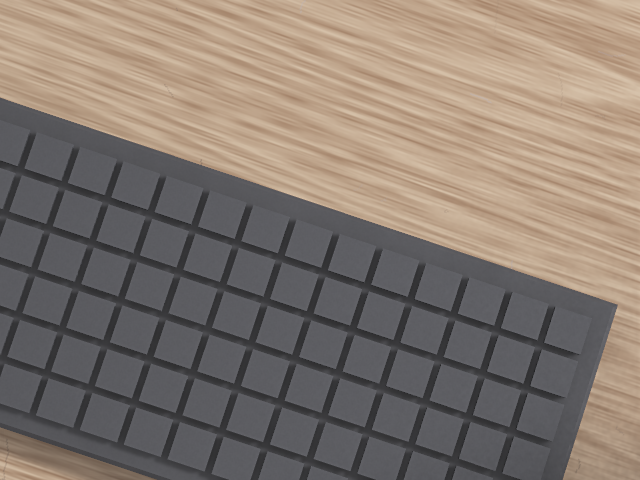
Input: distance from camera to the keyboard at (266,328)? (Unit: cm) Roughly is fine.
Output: It's about 82 centimeters away.
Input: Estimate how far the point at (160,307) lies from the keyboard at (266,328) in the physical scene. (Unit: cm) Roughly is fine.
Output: Looks like 4 centimeters.
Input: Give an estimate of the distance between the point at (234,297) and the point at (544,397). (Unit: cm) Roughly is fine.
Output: 14 centimeters
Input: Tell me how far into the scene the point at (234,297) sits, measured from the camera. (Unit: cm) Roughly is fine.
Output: Estimated at 82 centimeters.
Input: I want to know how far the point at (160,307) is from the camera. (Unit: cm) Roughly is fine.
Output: Its depth is about 82 centimeters.
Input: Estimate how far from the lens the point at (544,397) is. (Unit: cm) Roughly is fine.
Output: That's 82 centimeters.
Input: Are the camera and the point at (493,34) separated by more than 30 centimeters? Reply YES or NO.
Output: YES
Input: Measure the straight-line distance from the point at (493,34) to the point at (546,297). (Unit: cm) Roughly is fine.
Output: It comes to 12 centimeters.
